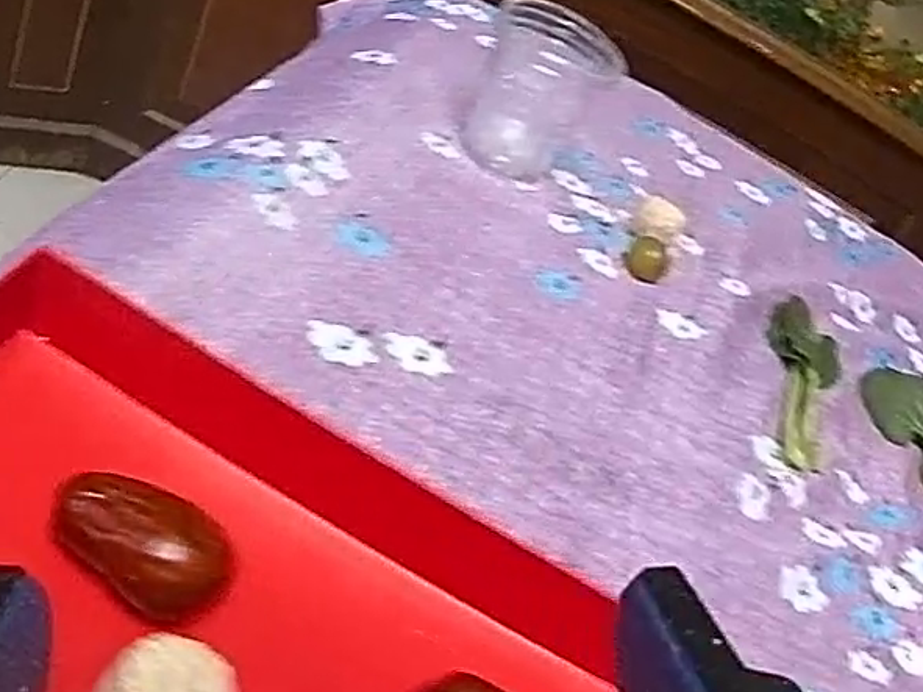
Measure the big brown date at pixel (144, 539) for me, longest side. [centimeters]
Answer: Somewhere around 5cm.
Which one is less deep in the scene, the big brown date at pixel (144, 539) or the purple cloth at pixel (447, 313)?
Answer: The big brown date, I think.
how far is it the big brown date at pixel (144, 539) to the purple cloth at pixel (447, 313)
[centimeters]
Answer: Roughly 21cm in a straight line.
